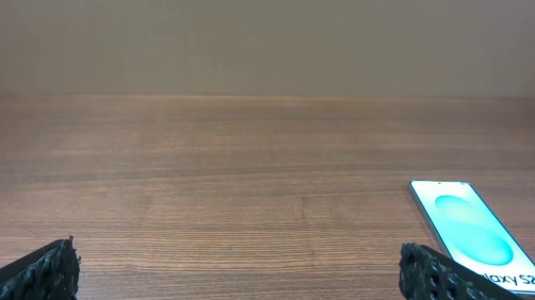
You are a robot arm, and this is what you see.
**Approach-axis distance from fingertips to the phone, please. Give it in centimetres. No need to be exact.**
17

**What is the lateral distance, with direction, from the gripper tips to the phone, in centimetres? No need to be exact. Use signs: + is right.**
22

